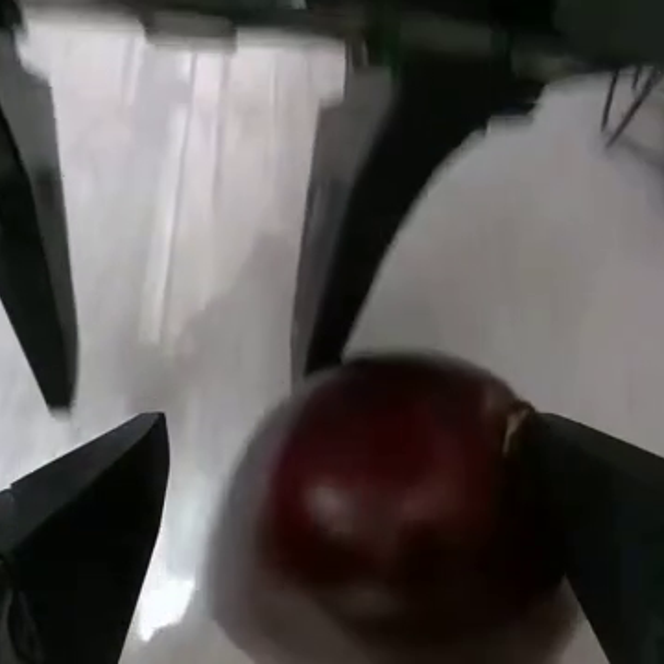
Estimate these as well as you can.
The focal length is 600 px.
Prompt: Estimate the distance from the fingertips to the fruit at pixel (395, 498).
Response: Close to 1.9 centimeters.

